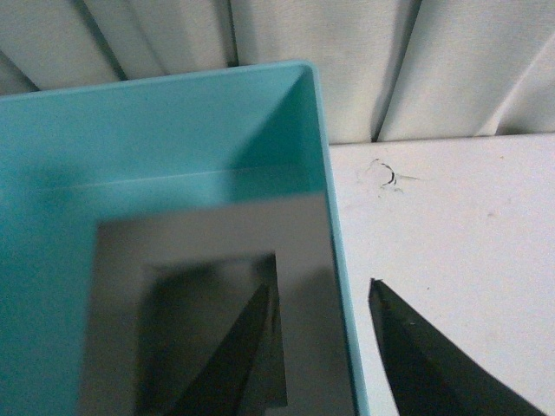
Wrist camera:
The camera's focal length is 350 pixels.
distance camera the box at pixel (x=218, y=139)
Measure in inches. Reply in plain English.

I'd estimate 10.8 inches.

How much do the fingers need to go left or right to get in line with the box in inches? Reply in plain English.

My estimate is 2.2 inches to the left.

